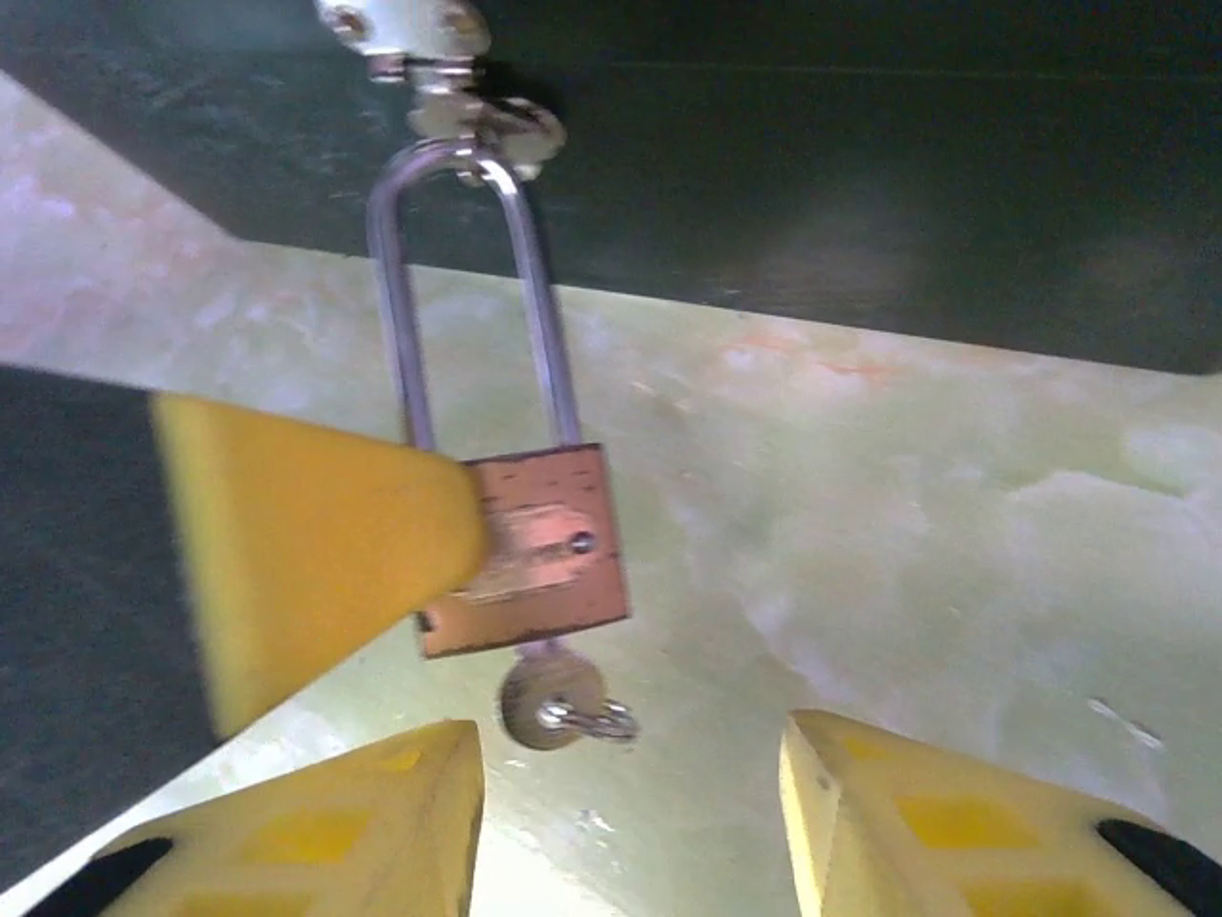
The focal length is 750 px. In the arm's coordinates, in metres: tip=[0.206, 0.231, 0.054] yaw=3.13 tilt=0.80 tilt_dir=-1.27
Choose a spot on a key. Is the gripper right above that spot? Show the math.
Key: at (550, 702)
Where the gripper would land: (704, 735)
Gap right in the image ≈ -0.014 m
Gap up in the image ≈ 0.007 m
Image right, in the arm's axes = (cos(yaw), sin(yaw)) = (cos(3.13), sin(3.13)) = (-1.000, 0.012)
Image up, in the arm's axes = (-sin(yaw), cos(yaw)) = (-0.012, -1.000)
Move = gap right · image right + gap up · image up = -0.014 · (-1.000, 0.012) + 0.007 · (-0.012, -1.000) = (0.014, -0.007) m
New position = tip + move = (0.206, 0.231) + (0.014, -0.007) = (0.220, 0.224) m
Distance to move = √(0.014² + (-0.007)²) = 0.016 m
Lined up (within 0.02 m)? 0.016 < 0.02, so yes
